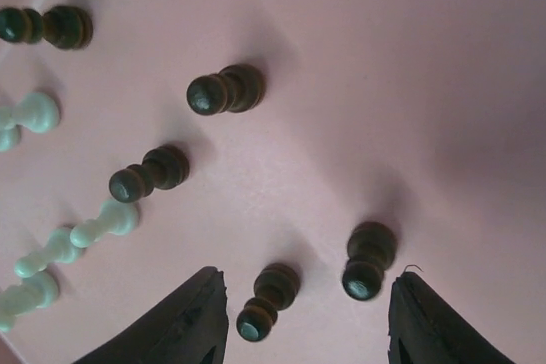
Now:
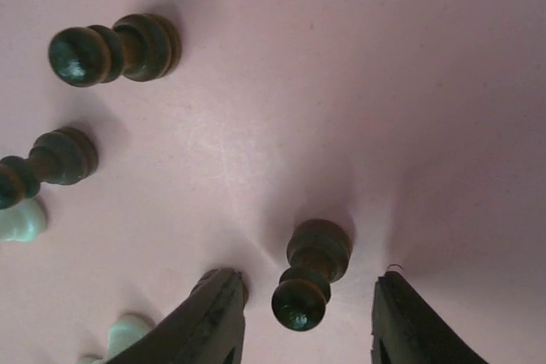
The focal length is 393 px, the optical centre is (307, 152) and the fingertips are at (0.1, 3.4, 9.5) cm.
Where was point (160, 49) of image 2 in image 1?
[253, 90]
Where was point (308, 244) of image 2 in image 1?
[366, 239]
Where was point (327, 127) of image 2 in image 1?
[375, 151]
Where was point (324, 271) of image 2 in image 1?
[381, 259]
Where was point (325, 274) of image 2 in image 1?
[381, 261]
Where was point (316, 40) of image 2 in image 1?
[367, 85]
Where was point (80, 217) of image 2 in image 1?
[168, 217]
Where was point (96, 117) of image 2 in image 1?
[193, 139]
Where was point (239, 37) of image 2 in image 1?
[309, 82]
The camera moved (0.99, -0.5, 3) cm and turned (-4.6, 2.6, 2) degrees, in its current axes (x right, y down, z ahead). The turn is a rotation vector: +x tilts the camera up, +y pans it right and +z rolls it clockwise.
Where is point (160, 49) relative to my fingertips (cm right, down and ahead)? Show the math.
Match in image 1: (253, 90)
Lens distortion: small
With the camera's turn undone = (253, 90) rotated by (4.6, -2.6, -2) degrees = (231, 59)
Shift in x = 231 - 160 = 71 px
Pixels from centre = 231 - 307 = -76 px
Depth = (focal length · move right - pixels from centre · move ahead) / shift = (393 · 0.99 - (-76) · 3) / 71 = (389.07 - (-228)) / 71 = 617.07 / 71 = 8.7 cm
Right of the camera = (x - centre x) · depth / focal length = (160 - 307) · 8.7 / 393 = -3.3 cm
Down from the camera = (y - centre y) · depth / focal length = (49 - 152) · 8.7 / 393 = -2.3 cm
Offset = (right, down, depth) - fingertips = (-3.3, -2.3, 8.7) - (0.1, 3.4, 9.5) = (-3.4, -5.7, -0.8) cm
Would the fingertips close on that exact spot? no
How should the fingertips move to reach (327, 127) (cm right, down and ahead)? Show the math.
Match in image 1: (375, 151)
Lens distortion: small
With the camera's turn undone = (375, 151) rotated by (4.6, -2.6, -2) degrees = (356, 117)
Shift in x = 356 - 327 = 29 px
Pixels from centre = 356 - 307 = 49 px
Depth = (focal length · move right - pixels from centre · move ahead) / shift = (393 · 0.99 - 49 · 3) / 29 = (389.07 - 147) / 29 = 242.07 / 29 = 8.3 cm
Right of the camera = (x - centre x) · depth / focal length = (327 - 307) · 8.3 / 393 = 0.4 cm
Down from the camera = (y - centre y) · depth / focal length = (127 - 152) · 8.3 / 393 = -0.5 cm
Offset = (right, down, depth) - fingertips = (0.4, -0.5, 8.3) - (0.1, 3.4, 9.5) = (0.3, -3.9, -1.2) cm
Would the fingertips close on that exact spot? no
